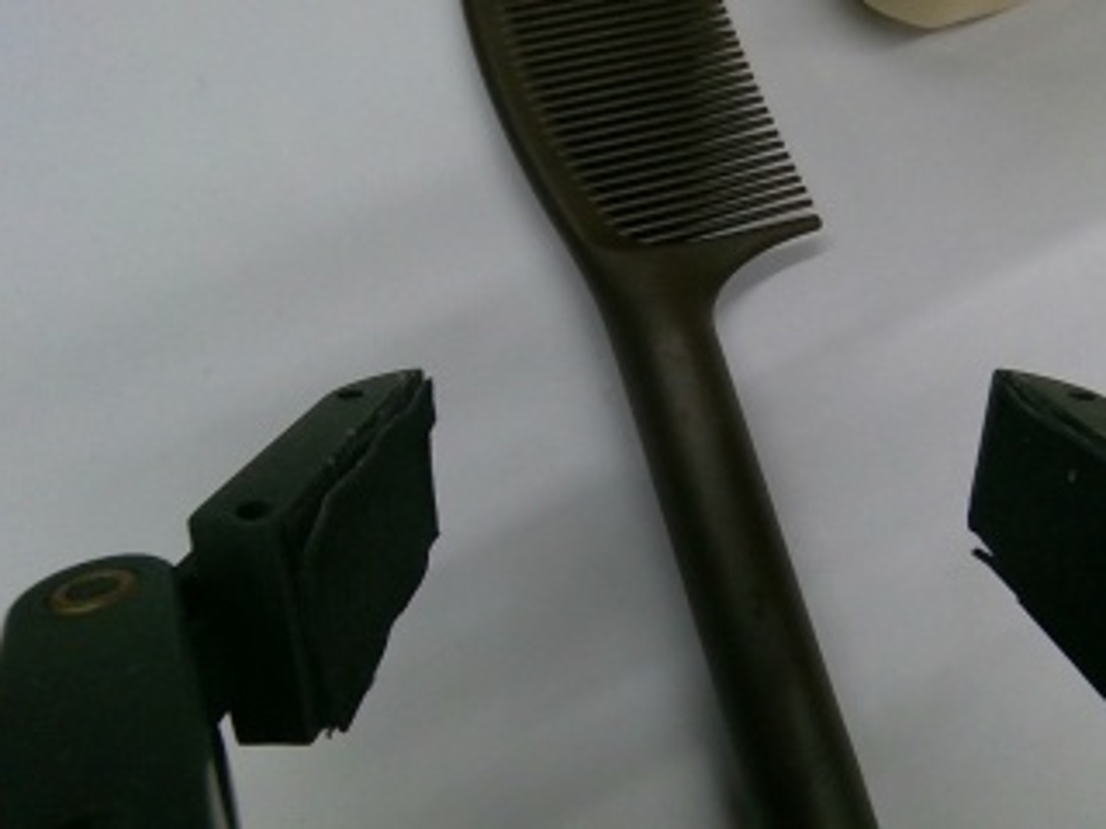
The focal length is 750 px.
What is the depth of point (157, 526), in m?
0.136
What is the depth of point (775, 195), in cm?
14.6
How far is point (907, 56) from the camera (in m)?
0.152
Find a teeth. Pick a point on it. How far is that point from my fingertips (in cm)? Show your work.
Where the fingertips would meet: pixel (723, 427), depth ≈ 11.2 cm
Teeth: pixel (644, 98), depth ≈ 14.7 cm
Ahead = object depth - fingertip depth = 14.7 - 11.2 = 3.5 cm
Right of the fingertips ≈ -1.2 cm
Down from the fingertips ≈ -6.4 cm
Total distance = √(ahead² + right² + down²) = √(3.5² + (-1.2)² + (-6.4)²) = 7.4 cm
